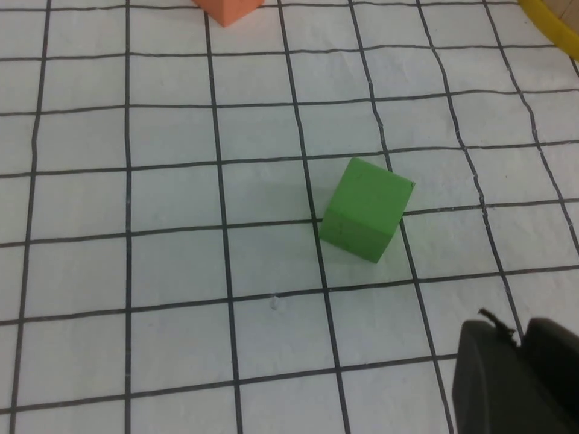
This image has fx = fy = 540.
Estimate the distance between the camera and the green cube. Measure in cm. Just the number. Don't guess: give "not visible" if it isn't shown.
26.0
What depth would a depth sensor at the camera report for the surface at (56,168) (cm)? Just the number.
29.8
